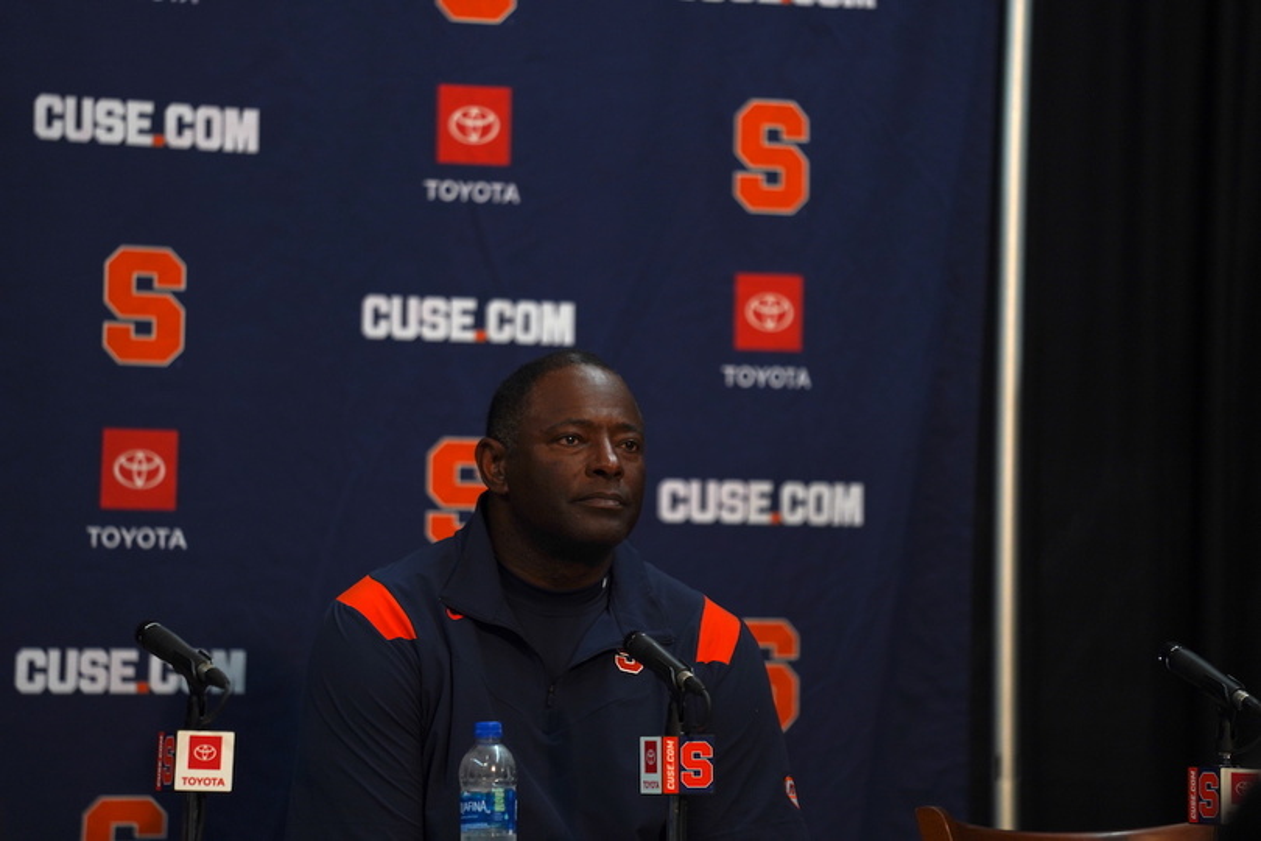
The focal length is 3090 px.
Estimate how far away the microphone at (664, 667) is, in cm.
508.2
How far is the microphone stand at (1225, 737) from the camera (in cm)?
569.1
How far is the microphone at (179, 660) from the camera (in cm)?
545.5
